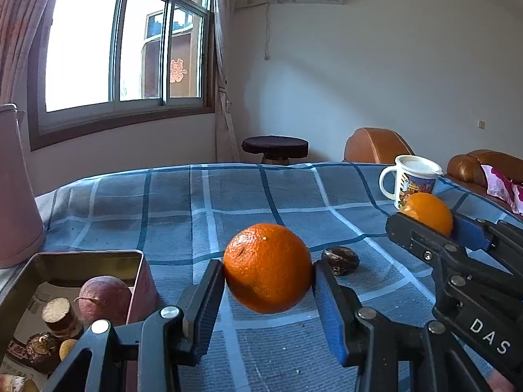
Poking the white mug so it drifts toward the orange at (267, 259): left or right side, as the camera sees it?
Right
Sweeping your eyes across the image from right to left, which do you reach first, the orange at (267, 259) or the white mug?
The white mug
If you swept your eyes up from the bottom edge of the picture, which of the white mug or the orange at (267, 259) would you come to first?
The orange
